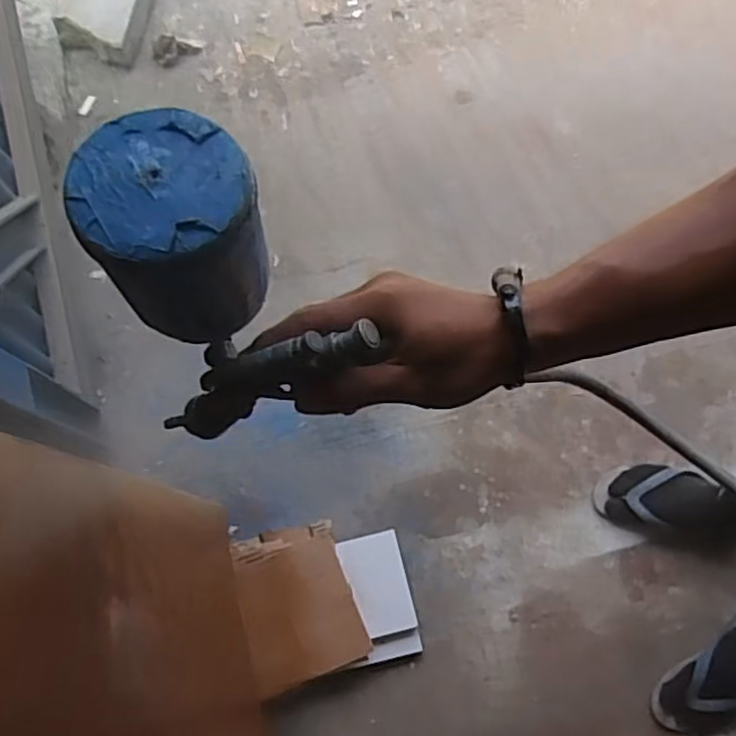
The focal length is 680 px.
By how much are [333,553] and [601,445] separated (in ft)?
1.575

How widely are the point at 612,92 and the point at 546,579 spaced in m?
1.116

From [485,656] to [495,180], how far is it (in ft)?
3.081

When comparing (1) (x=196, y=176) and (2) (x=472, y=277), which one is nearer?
(1) (x=196, y=176)

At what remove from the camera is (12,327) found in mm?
1038

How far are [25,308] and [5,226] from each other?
0.128 metres

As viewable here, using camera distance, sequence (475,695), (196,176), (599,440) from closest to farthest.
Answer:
(196,176) < (475,695) < (599,440)

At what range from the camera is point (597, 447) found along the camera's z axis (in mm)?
1124

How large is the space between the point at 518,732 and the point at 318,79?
60.21 inches

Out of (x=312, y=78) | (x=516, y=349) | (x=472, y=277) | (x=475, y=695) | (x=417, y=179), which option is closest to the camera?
(x=516, y=349)

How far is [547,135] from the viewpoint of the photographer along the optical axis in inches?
59.75

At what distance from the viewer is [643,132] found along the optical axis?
1468 millimetres

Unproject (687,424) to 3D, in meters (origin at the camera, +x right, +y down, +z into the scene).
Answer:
(0.544, 0.099, 1.142)

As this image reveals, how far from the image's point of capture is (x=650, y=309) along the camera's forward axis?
0.361 metres

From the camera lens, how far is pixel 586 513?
1090mm

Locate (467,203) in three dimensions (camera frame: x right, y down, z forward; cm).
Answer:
(20.1, -32.1, 140.5)

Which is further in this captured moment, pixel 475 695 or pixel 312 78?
pixel 312 78

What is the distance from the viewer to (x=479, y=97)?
1635 millimetres

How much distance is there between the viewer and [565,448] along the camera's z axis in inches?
44.34

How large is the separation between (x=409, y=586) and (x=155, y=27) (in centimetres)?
161.4

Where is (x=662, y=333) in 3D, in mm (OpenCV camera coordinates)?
(162, -17, 375)

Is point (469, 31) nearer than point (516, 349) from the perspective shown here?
No

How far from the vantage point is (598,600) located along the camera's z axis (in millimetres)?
1045
